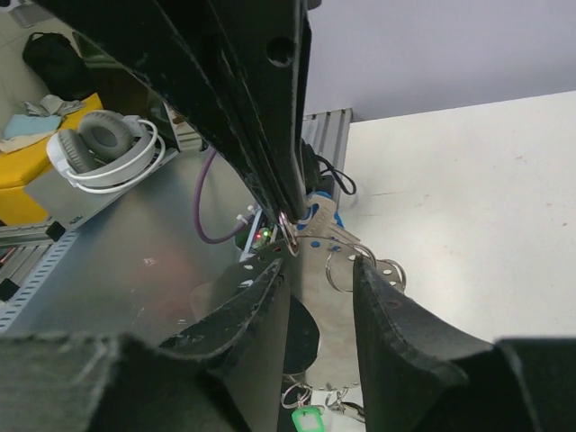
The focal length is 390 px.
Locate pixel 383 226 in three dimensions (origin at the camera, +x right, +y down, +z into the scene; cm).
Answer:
(12.5, 1.4, 49.4)

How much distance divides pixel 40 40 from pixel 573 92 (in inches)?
111.04

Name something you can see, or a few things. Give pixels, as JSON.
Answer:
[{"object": "green tag", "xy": [307, 419]}]

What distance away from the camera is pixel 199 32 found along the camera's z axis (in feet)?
0.312

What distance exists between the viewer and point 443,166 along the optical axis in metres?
0.543

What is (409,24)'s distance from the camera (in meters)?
0.627

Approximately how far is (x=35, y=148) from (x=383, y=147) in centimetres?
231.9

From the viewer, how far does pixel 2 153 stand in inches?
94.81

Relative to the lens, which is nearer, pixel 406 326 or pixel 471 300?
pixel 406 326

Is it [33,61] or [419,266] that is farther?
[33,61]

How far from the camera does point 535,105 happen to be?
1.912 feet

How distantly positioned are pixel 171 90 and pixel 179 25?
0.061 feet

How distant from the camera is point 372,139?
0.647 metres

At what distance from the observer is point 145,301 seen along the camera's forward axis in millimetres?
533

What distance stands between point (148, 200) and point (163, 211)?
57 mm

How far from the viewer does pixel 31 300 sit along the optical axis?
61.1 centimetres

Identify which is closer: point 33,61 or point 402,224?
point 402,224

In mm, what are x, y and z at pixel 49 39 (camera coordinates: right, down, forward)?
(-1413, -1056, 2455)
